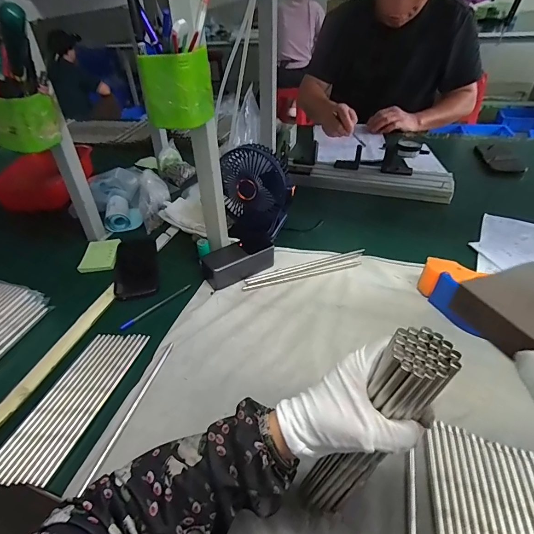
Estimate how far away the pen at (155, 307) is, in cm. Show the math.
Edges: (119, 329), (190, 286)
True size across the view ≈ 14.3 cm
Size in the image = √((190 − 119)² + (329 − 286)²) = 83 px
Focal length ≈ 350 px
Depth = focal length × true size / size in the image = 350 × 14.3 / 83 = 60.3 cm
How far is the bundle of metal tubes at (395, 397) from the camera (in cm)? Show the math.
Edges: (438, 333), (330, 512)
True size across the view ≈ 17.8 cm
Size in the image = √((438 − 330)² + (512 − 333)²) = 209 px
Depth = focal length × true size / size in the image = 350 × 17.8 / 209 = 29.8 cm
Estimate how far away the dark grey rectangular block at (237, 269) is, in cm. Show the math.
Edges: (203, 276), (273, 246)
True size across the view ≈ 14.0 cm
Size in the image = √((273 − 203)² + (276 − 246)²) = 76 px
Depth = focal length × true size / size in the image = 350 × 14.0 / 76 = 64.5 cm
